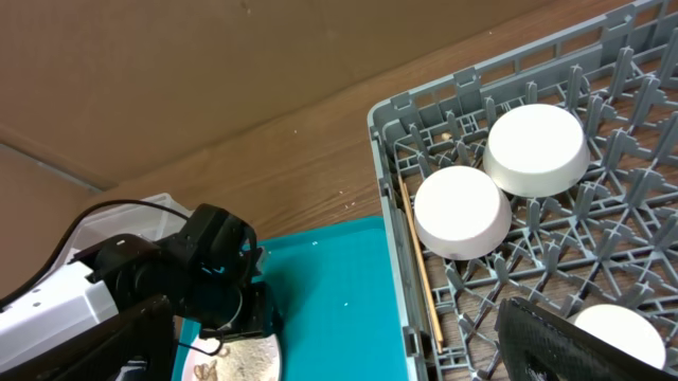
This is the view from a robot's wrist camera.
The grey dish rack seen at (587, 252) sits 409 mm from the gripper's fingertips.
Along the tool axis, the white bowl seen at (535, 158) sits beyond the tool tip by 298 mm.
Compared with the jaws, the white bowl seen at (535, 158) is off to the right.
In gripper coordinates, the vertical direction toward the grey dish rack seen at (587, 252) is down.
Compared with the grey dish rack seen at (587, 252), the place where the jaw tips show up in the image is lower.
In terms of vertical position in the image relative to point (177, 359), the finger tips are further up.
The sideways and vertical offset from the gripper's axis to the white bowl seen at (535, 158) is 224 mm right and 58 mm down.
